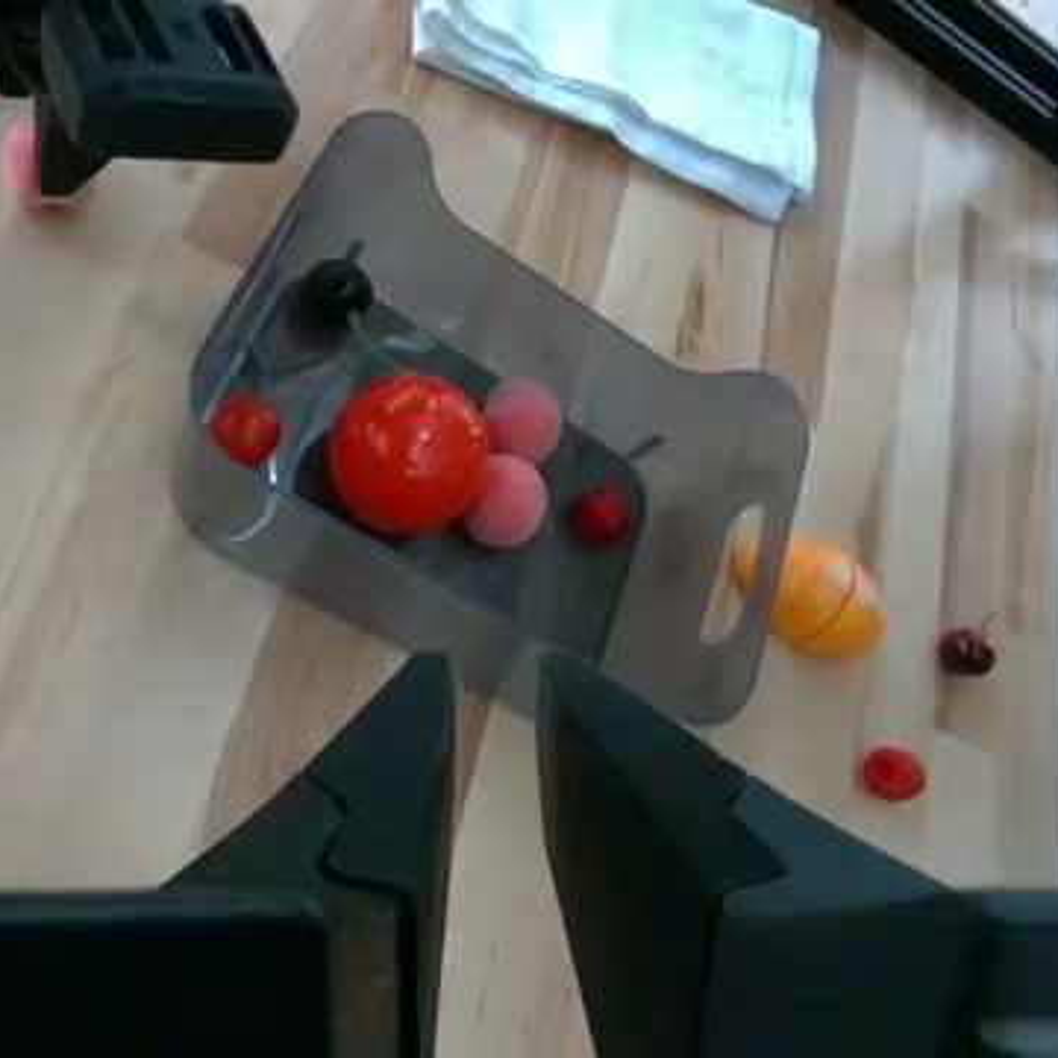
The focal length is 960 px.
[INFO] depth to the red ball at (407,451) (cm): 32
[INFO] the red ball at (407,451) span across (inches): 2
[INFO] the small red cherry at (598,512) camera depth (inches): 15
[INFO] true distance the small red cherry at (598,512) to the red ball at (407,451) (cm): 10
